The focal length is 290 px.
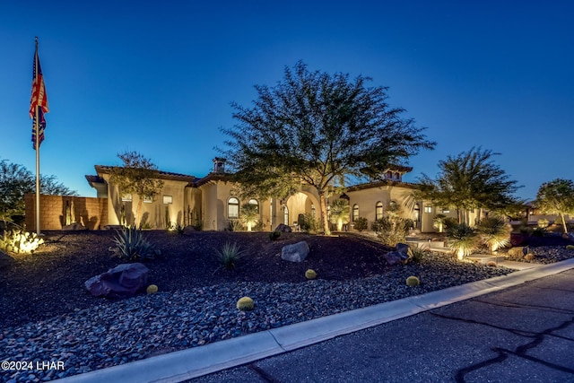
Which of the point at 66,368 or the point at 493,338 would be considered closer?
the point at 66,368

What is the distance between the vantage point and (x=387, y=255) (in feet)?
33.3

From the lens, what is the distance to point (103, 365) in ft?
12.3

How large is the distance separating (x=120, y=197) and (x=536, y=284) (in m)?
21.6

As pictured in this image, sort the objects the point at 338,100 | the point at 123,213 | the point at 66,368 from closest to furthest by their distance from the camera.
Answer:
1. the point at 66,368
2. the point at 338,100
3. the point at 123,213

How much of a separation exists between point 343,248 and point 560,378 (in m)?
7.15

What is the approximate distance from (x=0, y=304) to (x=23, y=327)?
152cm

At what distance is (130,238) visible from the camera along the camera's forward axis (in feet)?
30.1

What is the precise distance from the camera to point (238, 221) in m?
20.3

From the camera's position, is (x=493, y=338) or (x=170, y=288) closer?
(x=493, y=338)

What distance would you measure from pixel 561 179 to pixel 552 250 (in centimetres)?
2298

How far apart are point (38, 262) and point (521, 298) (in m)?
12.9

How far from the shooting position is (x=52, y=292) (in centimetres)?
668

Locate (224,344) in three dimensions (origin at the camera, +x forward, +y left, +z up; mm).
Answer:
(4328, 930, -2289)

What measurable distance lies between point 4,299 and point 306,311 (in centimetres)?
646

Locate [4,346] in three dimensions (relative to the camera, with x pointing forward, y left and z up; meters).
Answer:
(4.32, 4.21, -2.31)

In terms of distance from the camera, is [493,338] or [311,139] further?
[311,139]

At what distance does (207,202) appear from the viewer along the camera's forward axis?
2311 cm

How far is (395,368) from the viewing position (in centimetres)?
362

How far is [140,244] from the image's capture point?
9.25 meters

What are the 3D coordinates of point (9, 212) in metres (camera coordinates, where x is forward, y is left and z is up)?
(18.58, 17.78, -1.32)

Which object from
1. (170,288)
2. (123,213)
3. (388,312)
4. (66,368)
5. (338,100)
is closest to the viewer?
(66,368)

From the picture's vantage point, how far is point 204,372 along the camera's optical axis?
364 centimetres
